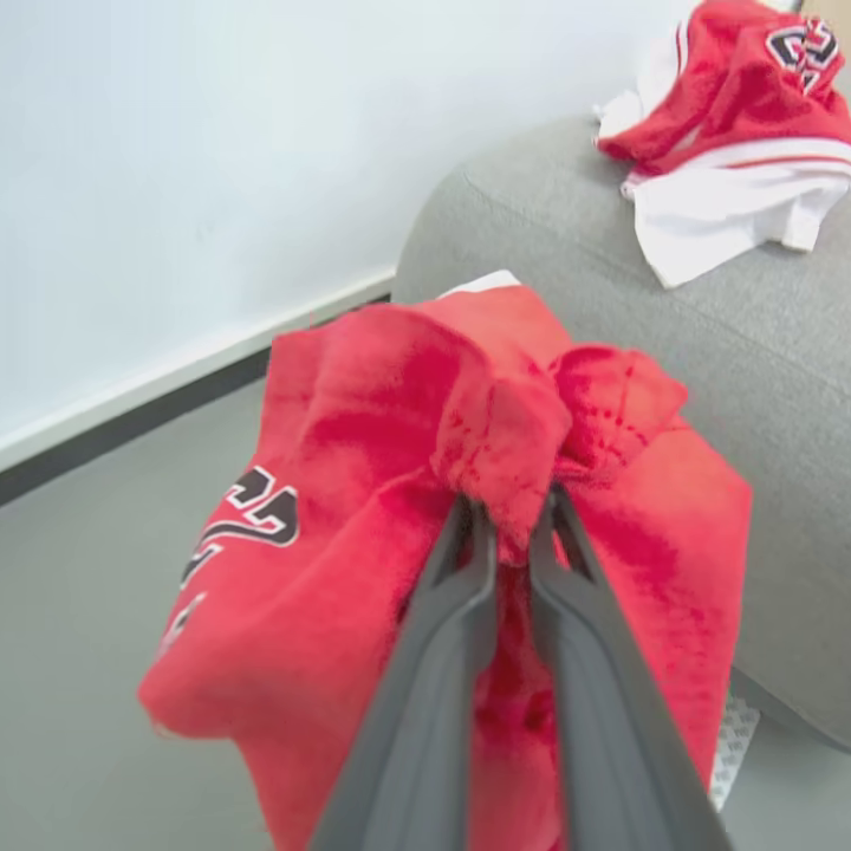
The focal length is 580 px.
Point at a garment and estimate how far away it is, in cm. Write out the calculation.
Pixel: (732, 128)
Endpoints: (630, 160), (844, 102)
Apparent size = √((844 - 630)² + (160 - 102)²) = 222 px
Real size ≈ 14.2 cm
Depth = focal length × real size / apparent size = 580 × 14.2 / 222 = 37.1 cm
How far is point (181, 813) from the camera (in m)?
0.403
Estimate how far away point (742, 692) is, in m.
0.476
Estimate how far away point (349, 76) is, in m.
0.558
